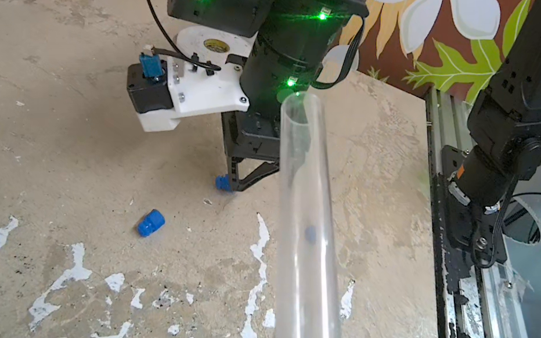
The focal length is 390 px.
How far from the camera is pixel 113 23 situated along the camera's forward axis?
0.604 m

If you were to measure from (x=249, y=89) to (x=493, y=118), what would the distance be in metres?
0.291

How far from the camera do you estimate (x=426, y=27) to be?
0.686 meters

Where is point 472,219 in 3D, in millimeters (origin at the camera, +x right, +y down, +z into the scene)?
(258, 60, 478)

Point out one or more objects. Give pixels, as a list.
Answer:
- blue stopper (223,183)
- clear test tube (304,224)

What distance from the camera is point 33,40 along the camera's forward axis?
0.524 meters

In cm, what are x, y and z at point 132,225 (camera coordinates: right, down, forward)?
(-12.1, 4.6, 36.7)

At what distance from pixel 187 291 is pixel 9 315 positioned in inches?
4.67

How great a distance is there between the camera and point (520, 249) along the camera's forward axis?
1.563 feet

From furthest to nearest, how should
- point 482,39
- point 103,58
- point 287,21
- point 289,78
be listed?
point 482,39 → point 103,58 → point 289,78 → point 287,21

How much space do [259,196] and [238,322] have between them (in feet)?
0.447

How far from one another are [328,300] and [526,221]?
1.860 feet

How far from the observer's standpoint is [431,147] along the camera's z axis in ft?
1.969

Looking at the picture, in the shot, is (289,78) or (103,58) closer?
(289,78)

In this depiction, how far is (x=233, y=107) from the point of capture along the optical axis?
1.053 feet

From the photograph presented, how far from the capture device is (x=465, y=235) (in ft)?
1.508

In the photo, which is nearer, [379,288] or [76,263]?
[76,263]

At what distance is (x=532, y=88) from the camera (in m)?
0.374
